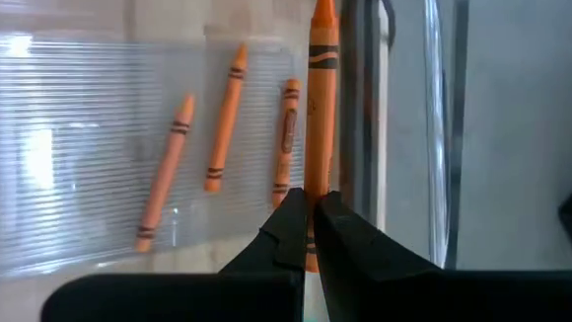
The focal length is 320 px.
[request] Is the surface at x=352, y=298 nearer to the point the photo was taken from than the surface at x=256, y=183? True or false?
[reply] True.
[request] Depth to the surface at x=89, y=72, please. I need it in cm.
[reply] Roughly 17.1 centimetres.
[request] Please report the distance between the lens and the surface at x=253, y=214. I need it in cm.
[reply] Roughly 21.1 centimetres.
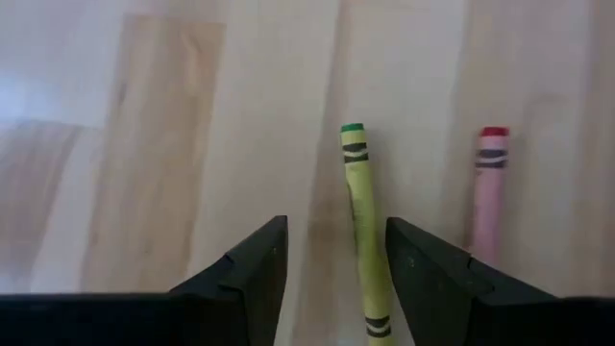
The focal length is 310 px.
[request] Depth to the surface at x=46, y=210, please. I need it in cm.
[reply] Roughly 12.7 centimetres.
[request] Please report the distance between the lens and the surface at x=532, y=57. I need it in cm.
[reply] Roughly 11.2 centimetres.
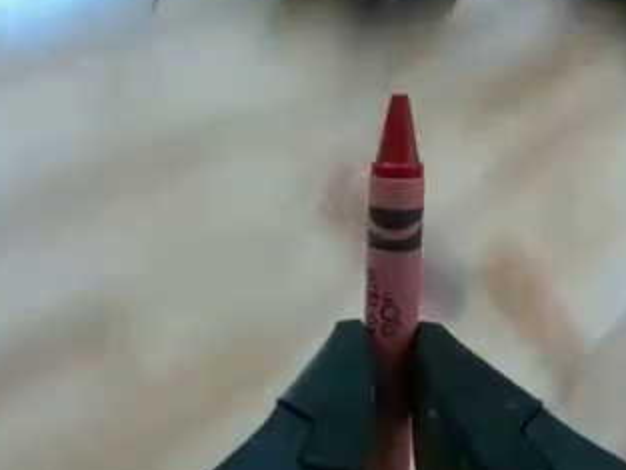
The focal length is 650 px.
[request] Depth to the surface at x=167, y=137, please. I need it in cm.
[reply] Roughly 37.9 centimetres.
[request] Please report the distance between the lens and the surface at x=43, y=427. I need it in cm.
[reply] Roughly 27.0 centimetres.
